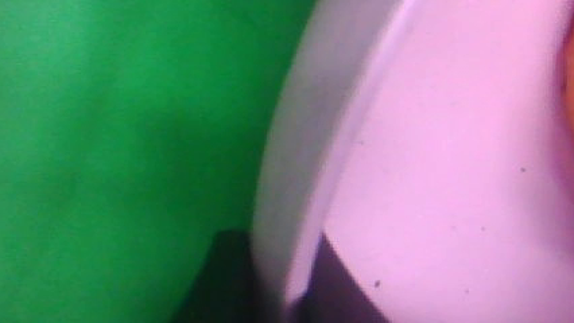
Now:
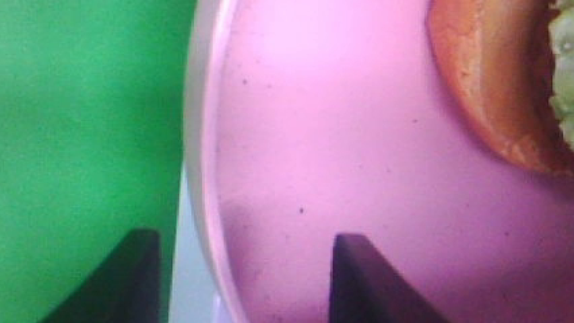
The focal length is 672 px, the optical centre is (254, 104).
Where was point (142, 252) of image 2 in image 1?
on the gripper
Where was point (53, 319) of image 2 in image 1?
on the gripper
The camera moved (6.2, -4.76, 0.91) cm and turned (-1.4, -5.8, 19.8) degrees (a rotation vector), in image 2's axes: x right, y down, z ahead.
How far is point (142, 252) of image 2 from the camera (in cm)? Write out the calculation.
Same point in image 1: it moves with the camera, so can't triangulate
Depth by eye ≈ 10.2 cm
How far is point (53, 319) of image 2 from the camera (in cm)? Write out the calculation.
Same point in image 1: it moves with the camera, so can't triangulate
Depth by eye ≈ 8.1 cm
